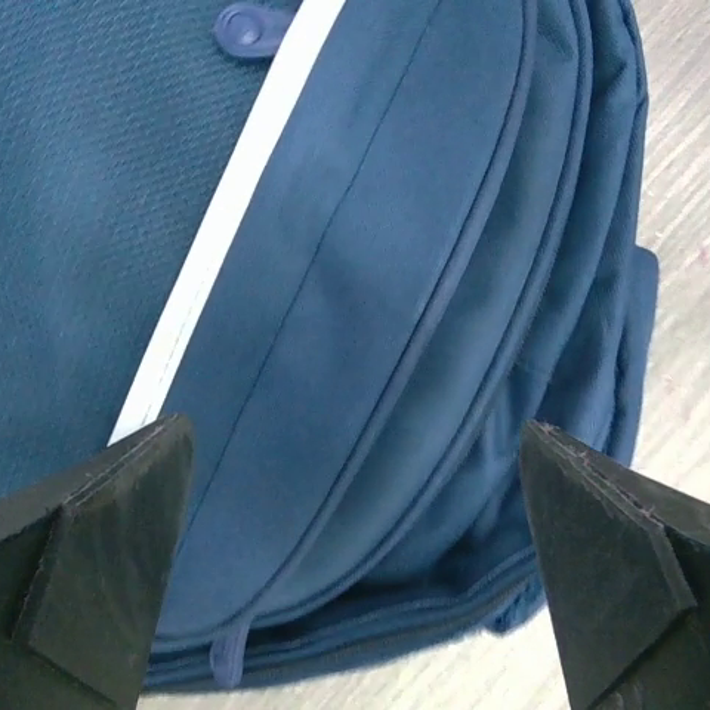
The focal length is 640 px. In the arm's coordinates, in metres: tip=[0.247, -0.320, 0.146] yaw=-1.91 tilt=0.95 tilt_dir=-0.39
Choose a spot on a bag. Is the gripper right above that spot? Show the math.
Bag: at (398, 281)
Going straight down, the gripper lands at: (346, 431)
Gap right in the image ≈ 0.014 m
Gap up in the image ≈ 0.040 m
Image right, in the arm's axes = (cos(yaw), sin(yaw)) = (cos(-1.91), sin(-1.91)) = (-0.333, -0.943)
Image up, in the arm's axes = (-sin(yaw), cos(yaw)) = (0.943, -0.333)
Move = gap right × image right + gap up × image up = 0.014 × (-0.333, -0.943) + 0.040 × (0.943, -0.333) = (0.033, -0.027) m
Goal = tip + move = (0.247, -0.320) + (0.033, -0.027) = (0.280, -0.347) m
Length of the move = √(0.033² + (-0.027)²) = 0.043 m
Lined up (within 0.02 m)? 0.043 ≥ 0.02, so no
